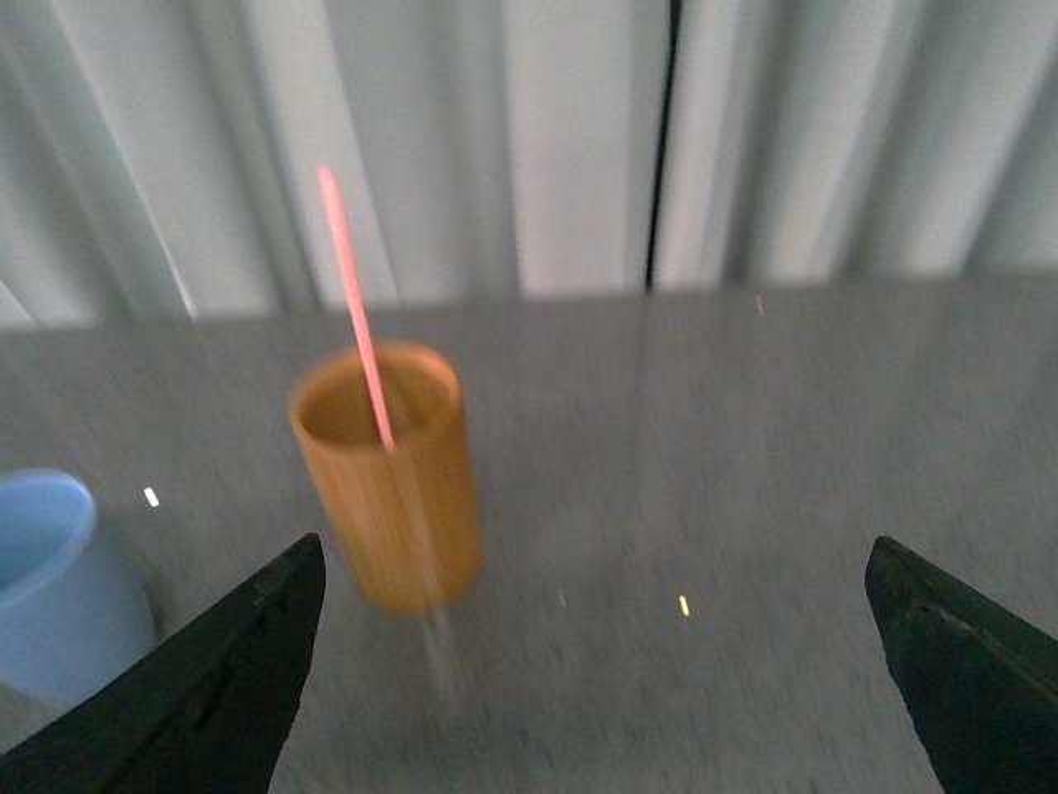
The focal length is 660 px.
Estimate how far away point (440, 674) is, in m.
0.342
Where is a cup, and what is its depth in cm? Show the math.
Pixel: (402, 503)
Edges: (323, 504), (469, 451)
Size in the image = √((469 - 323)² + (504 - 451)²) = 155 px
Actual size ≈ 7.3 cm
Depth = focal length × actual size / size in the image = 660 × 7.3 / 155 = 31.1 cm
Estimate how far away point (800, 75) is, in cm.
53.2
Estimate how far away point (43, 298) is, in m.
0.594
